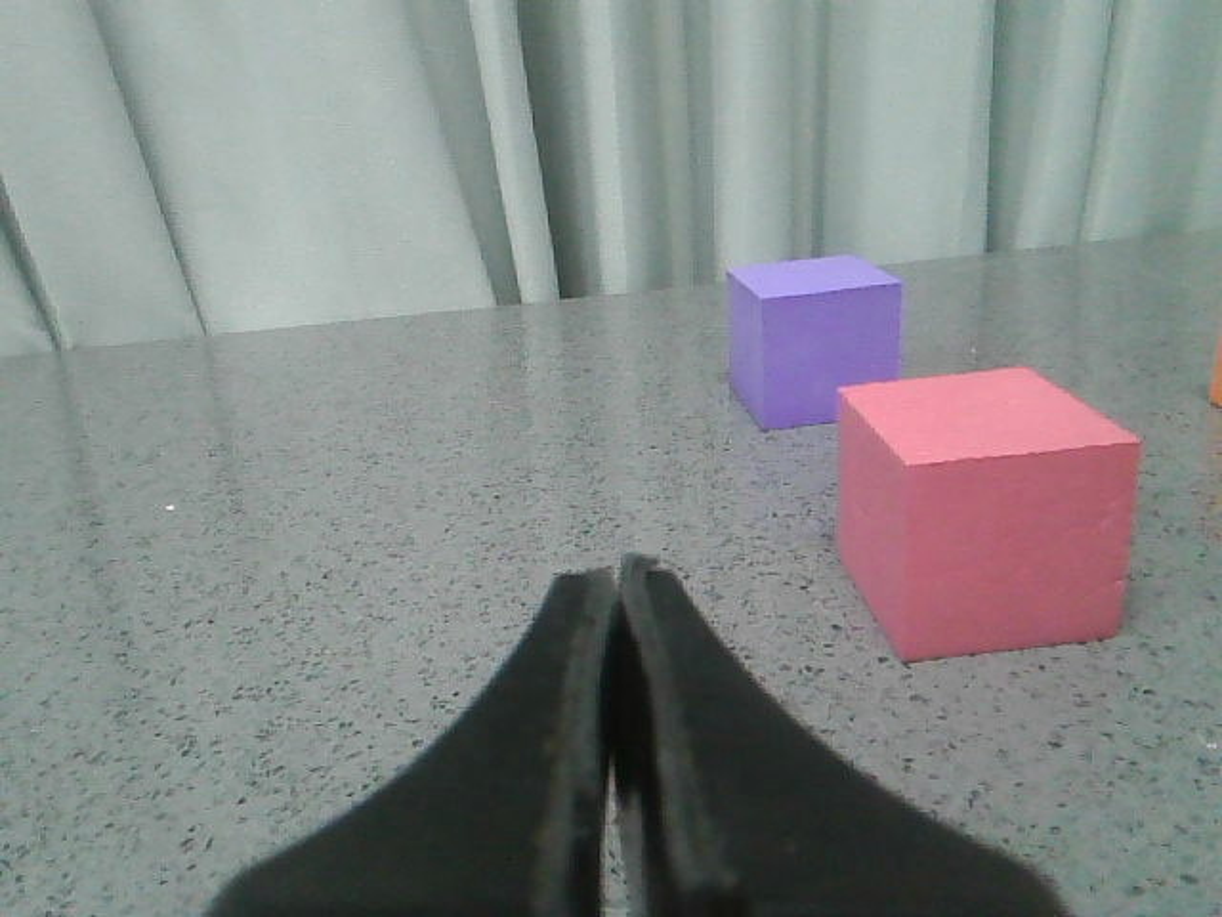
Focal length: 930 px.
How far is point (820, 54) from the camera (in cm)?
64.1
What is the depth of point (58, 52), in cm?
55.7
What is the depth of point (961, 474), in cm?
23.3
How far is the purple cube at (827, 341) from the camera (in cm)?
41.8
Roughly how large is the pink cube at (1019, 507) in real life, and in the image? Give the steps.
Real size: about 8.3 cm
Edge pixels: (838, 528), (1134, 495)
Apparent size = sqrt((1134 - 838)^2 + (528 - 495)^2) = 298 px
